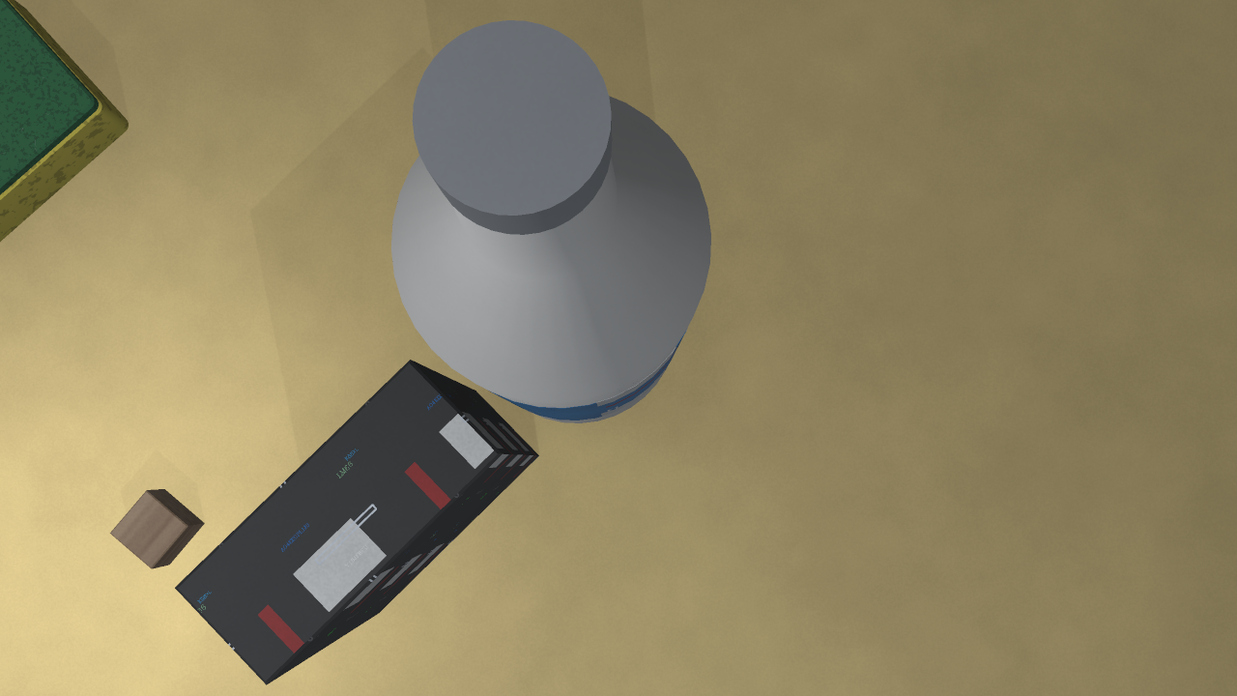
(1) Checking: how far is the block seen at <157, 528> from my camera right now (cm)? No need to be exact.
Solution: 47 cm
(2) Which sits in front relative to the camera, the box seen at <357, 520> or the bottle seen at <546, 227>?
Solution: the bottle
(3) Could you check if point <476, 176> is closer to the camera than 9 cm? Answer yes or no.
Solution: no
(4) If I'm looking through this camera, how far away is point <352, 498> (cm)? No need to be exact.
Solution: 34 cm
